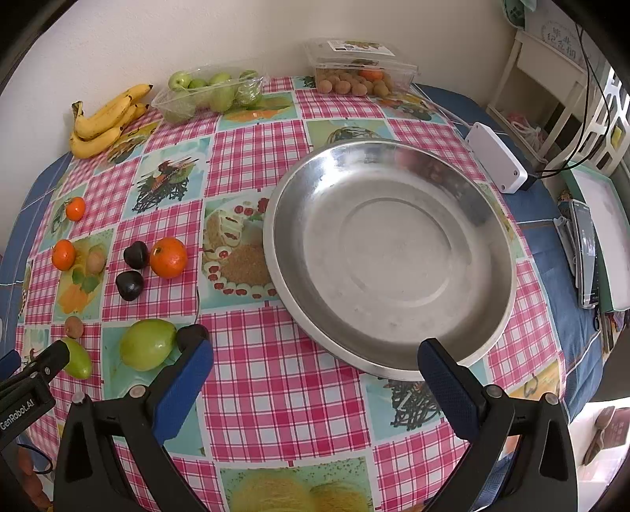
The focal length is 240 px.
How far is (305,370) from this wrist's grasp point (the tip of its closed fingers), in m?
0.051

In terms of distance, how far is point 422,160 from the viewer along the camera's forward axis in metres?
0.223

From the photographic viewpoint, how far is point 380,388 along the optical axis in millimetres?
159

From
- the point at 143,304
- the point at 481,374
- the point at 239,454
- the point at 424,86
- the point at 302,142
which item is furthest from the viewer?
the point at 424,86

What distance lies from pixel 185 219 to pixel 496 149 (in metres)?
0.402

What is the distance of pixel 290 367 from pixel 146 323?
0.115 m

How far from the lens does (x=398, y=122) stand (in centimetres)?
28.8

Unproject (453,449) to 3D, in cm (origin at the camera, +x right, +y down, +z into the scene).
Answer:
(11.2, 14.4, 13.0)

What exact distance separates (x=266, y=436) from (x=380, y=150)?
0.915 feet

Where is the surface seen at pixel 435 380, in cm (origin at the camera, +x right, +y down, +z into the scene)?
(4.9, 4.5, 8.2)

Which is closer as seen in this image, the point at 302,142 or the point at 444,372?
the point at 444,372

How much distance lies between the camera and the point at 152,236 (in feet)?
0.682

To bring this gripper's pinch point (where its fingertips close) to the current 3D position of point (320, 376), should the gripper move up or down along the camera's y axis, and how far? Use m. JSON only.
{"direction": "down", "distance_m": 0.040}

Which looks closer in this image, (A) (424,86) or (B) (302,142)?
(B) (302,142)

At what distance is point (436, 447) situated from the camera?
133 mm

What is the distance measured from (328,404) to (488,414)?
124 millimetres

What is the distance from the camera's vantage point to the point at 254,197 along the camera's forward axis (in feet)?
0.740

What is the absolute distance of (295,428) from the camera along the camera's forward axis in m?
0.146

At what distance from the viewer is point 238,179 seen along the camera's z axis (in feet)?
0.778

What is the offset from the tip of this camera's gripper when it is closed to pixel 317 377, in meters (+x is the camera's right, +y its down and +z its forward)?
(0.002, 0.041, 0.033)

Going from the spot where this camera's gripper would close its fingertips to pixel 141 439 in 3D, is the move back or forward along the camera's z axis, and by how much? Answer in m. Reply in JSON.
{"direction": "back", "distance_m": 0.089}

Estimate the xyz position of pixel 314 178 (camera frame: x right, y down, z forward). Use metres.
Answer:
(0.000, -0.086, 0.215)

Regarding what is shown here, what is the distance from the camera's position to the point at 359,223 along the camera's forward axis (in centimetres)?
21.6

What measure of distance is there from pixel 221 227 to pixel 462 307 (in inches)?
9.11

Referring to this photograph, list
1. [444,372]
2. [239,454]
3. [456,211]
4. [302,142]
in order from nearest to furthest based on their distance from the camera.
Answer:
[444,372] < [239,454] < [456,211] < [302,142]

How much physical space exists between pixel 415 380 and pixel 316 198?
0.174 metres
